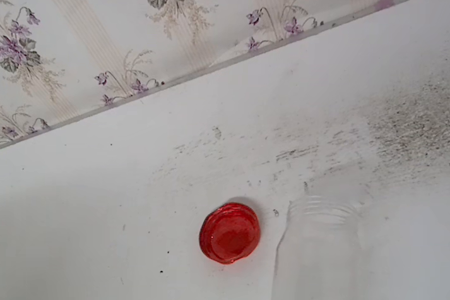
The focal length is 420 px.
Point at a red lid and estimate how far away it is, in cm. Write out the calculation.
Location: (231, 225)
Opposite edges: (200, 247), (257, 219)
Apparent size = √((257 − 200)² + (247 − 219)²) = 64 px
Physical size ≈ 6.5 cm
Distance from the camera = focal length × physical size / apparent size = 420 × 6.5 / 64 = 42.7 cm
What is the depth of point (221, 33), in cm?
56.5
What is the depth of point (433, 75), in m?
0.436
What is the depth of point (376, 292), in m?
0.369
